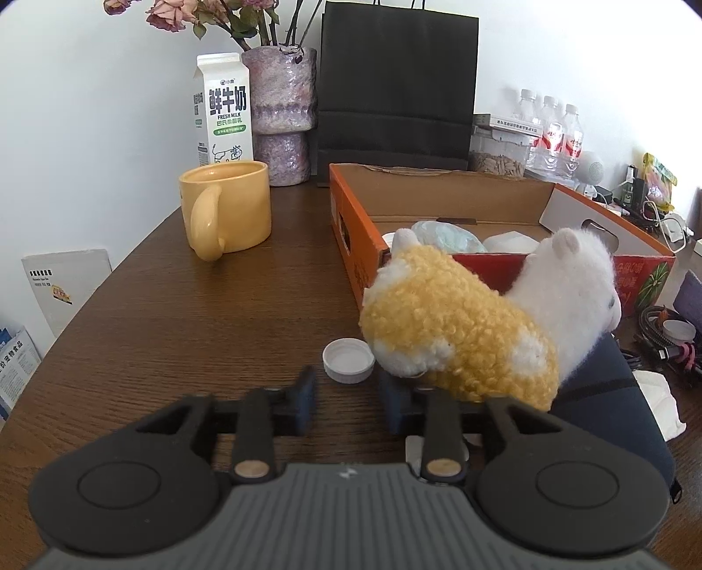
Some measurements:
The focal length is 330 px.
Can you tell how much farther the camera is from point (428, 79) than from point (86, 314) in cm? 21.5 centimetres
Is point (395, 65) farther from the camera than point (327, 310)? yes
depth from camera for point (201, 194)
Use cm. 25.4 centimetres
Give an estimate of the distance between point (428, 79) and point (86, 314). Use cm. 55.1 centimetres
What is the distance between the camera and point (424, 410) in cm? 9.4 centimetres
